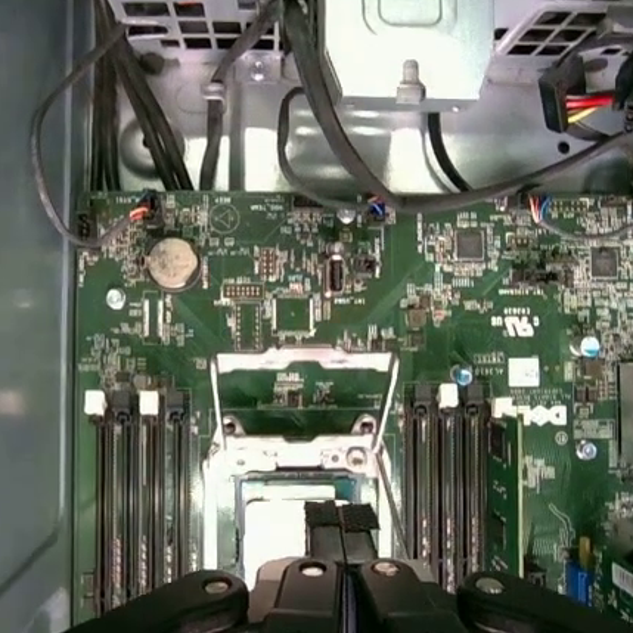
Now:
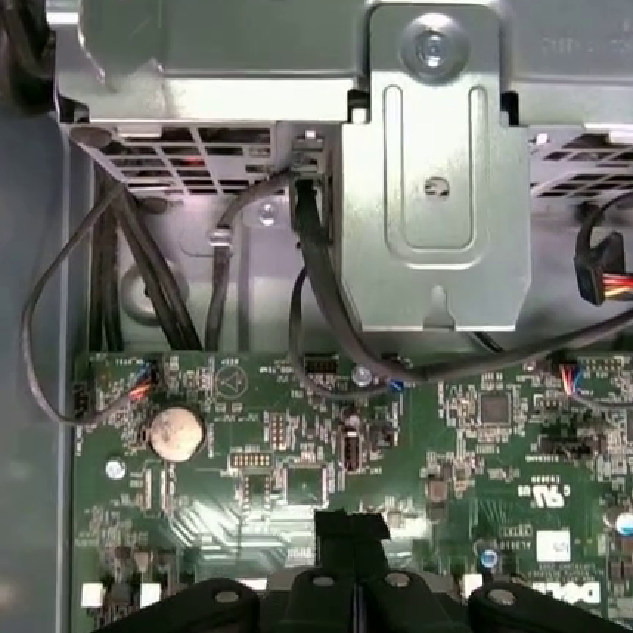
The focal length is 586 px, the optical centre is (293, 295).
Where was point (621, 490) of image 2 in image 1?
[586, 321]
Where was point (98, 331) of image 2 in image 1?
[98, 178]
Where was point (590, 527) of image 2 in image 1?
[558, 355]
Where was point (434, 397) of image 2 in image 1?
[413, 234]
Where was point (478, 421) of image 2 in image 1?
[454, 256]
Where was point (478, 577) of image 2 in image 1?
[454, 393]
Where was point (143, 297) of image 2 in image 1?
[142, 148]
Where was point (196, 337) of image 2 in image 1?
[192, 185]
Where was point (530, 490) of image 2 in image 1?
[502, 321]
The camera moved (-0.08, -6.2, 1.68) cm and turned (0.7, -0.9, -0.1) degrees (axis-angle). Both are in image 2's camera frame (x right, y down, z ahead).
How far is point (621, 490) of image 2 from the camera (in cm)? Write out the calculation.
In image 1: (586, 321)
Lens distortion: small
Corrected for the turn = (586, 321) rotated by (-0.7, 0.9, 0.1) degrees = (598, 329)
Disparity in y = 329 - 490 = -161 px
Pixels from centre = 329 - 295 = 34 px
Depth = (focal length · move down - pixels from centre · move ahead) / disparity = (586 · (-6.2) - 34 · 1.68) / (-161) = (-3633.2 - 57.12) / (-161) = -3690.32 / (-161) = 22.9 cm
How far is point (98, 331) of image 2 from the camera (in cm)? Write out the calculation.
In image 1: (98, 178)
Lens distortion: small
Corrected for the turn = (98, 178) rotated by (-0.7, 0.9, 0.1) degrees = (109, 186)
Disparity in y = 186 - 331 = -145 px
Pixels from centre = 186 - 295 = -109 px
Depth = (focal length · move down - pixels from centre · move ahead) / disparity = (586 · (-6.2) - (-109) · 1.68) / (-145) = (-3633.2 - (-183.12)) / (-145) = -3450.08 / (-145) = 23.8 cm
